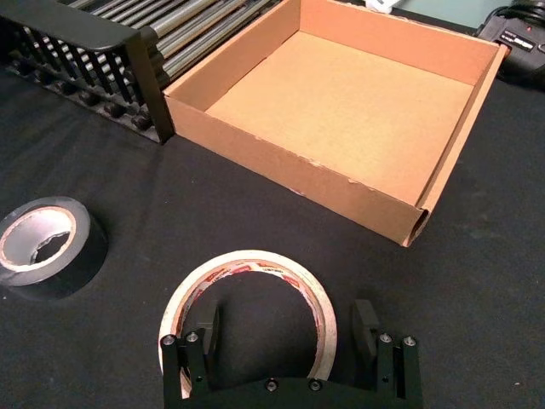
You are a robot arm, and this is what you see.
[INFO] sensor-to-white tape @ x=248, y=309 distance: 19 cm
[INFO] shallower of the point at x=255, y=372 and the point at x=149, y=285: the point at x=255, y=372
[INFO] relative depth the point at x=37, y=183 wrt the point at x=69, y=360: 7 cm
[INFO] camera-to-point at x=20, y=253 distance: 20 cm
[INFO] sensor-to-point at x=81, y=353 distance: 18 cm
